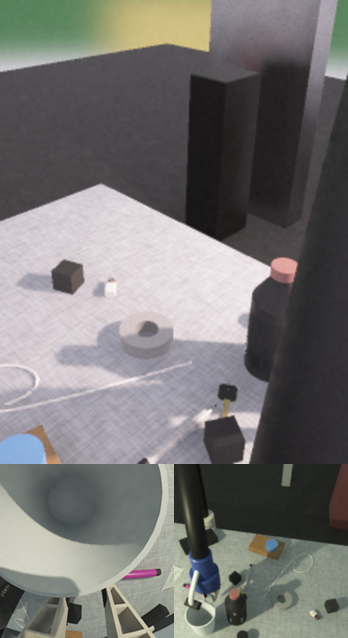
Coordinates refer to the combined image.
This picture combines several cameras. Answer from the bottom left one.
In the gripper's frame, the box at (155, 615) sits relative to its pointing line, up or down, at 17.6 cm down.
The horizontal offset in the image from the tool tip to the cup at (54, 511) is 3.7 cm left.
Centering the tool tip on the block at (74, 613) calls for a sideways translation of 2.1 cm left.
